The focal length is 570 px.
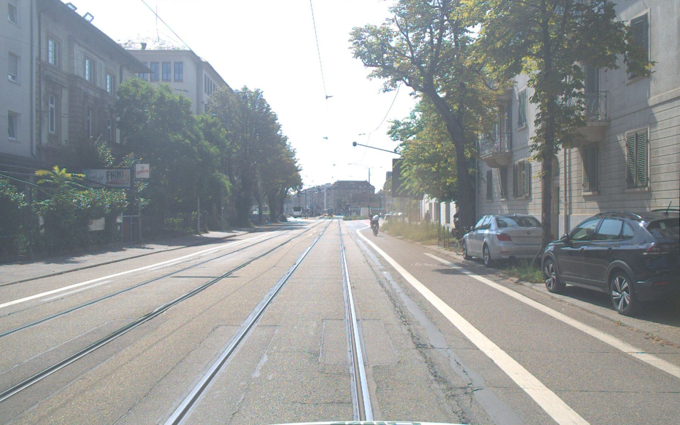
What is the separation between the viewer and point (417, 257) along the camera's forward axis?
20.1m

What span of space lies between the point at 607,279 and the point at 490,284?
3.58 meters

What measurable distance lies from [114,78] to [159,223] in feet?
47.9

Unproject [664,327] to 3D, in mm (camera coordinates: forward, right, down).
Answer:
(7751, 4317, 1530)

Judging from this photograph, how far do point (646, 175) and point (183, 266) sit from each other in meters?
14.3

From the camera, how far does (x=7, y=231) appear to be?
20.2m

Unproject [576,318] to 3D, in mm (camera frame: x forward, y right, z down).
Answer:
(8733, 3532, 1588)

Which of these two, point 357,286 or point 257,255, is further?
point 257,255

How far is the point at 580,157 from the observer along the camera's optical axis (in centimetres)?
2222

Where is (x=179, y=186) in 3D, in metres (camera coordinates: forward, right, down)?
(35.90, -10.40, -1.35)

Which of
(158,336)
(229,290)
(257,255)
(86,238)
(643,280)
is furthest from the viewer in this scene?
(86,238)

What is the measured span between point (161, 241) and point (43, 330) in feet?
86.5

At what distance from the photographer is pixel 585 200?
71.7 feet

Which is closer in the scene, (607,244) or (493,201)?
(607,244)

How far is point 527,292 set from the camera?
37.2ft

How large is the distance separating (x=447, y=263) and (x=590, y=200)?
288 inches

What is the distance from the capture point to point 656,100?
55.5ft

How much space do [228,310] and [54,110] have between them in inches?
1208

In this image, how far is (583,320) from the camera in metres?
8.53

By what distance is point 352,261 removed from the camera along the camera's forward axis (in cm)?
1807

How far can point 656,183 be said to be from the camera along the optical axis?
1695 centimetres

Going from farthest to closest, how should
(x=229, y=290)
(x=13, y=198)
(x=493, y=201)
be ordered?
(x=493, y=201) > (x=13, y=198) > (x=229, y=290)
